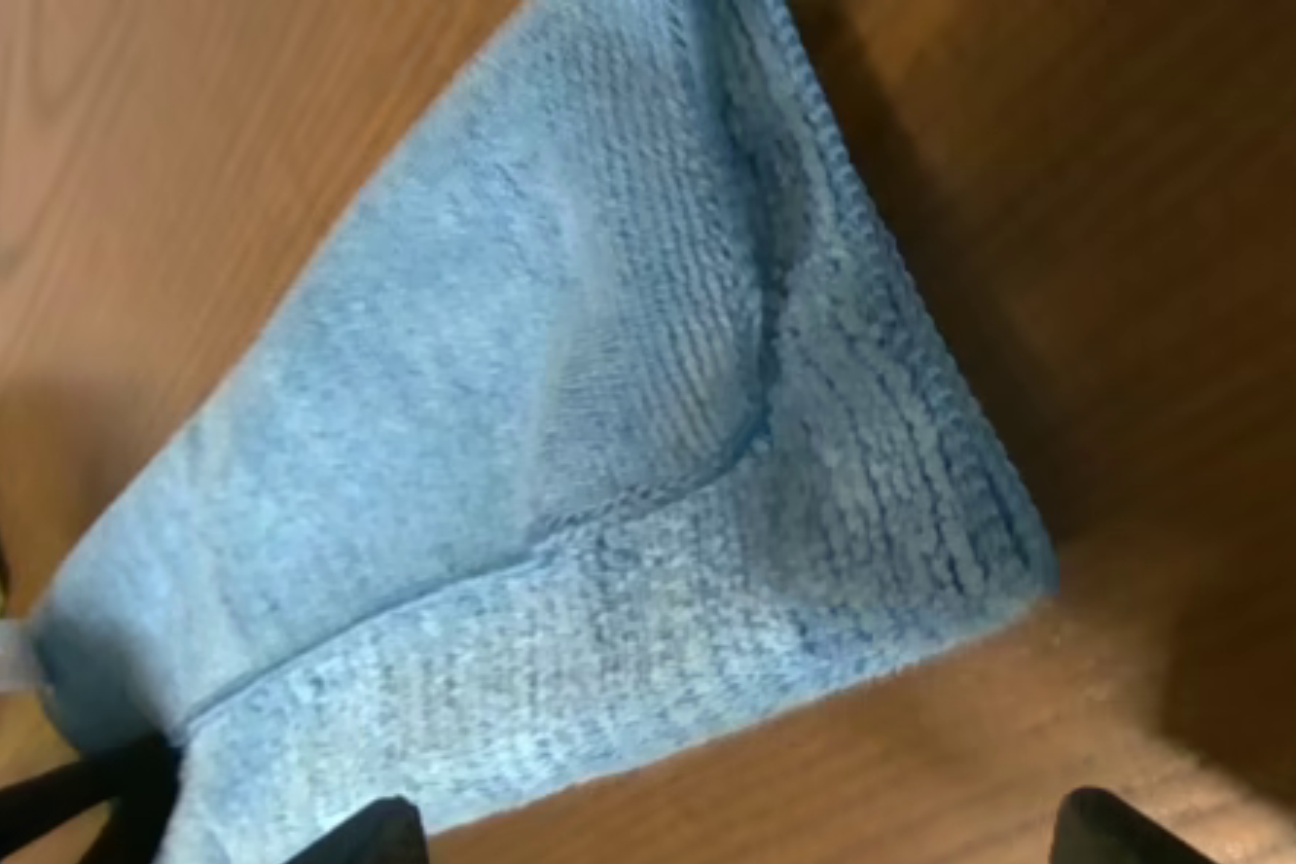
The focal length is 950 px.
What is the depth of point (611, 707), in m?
0.143
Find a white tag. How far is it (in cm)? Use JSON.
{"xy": [10, 672], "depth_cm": 30.5}
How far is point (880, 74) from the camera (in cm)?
12.0
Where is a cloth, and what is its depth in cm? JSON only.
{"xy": [579, 497], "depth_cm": 14.1}
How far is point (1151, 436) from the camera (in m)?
0.103
